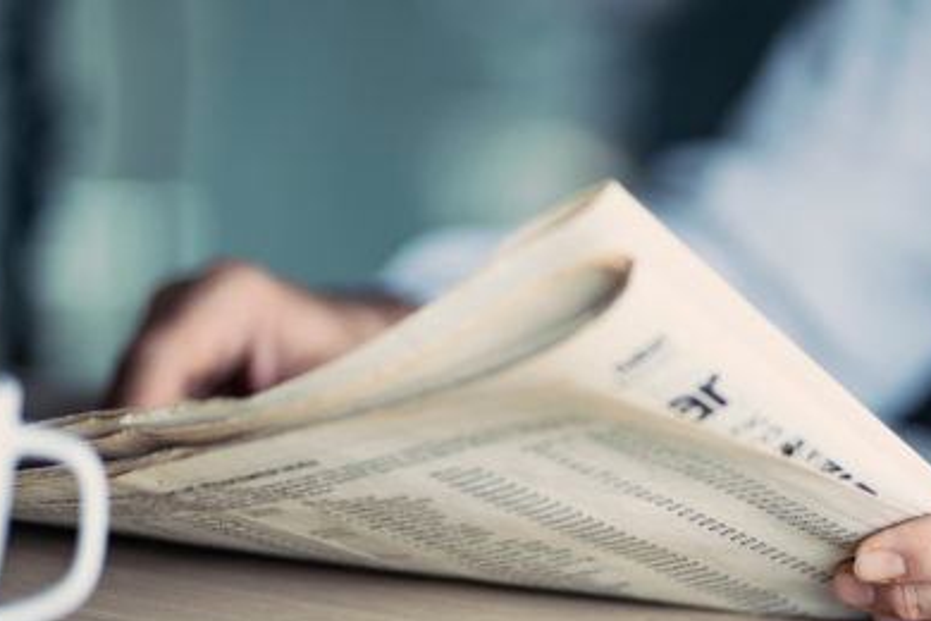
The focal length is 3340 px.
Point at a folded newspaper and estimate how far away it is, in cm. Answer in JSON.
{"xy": [538, 435], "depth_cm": 98.1}
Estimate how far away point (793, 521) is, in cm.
103.6
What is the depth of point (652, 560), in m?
1.074
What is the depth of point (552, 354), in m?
0.921
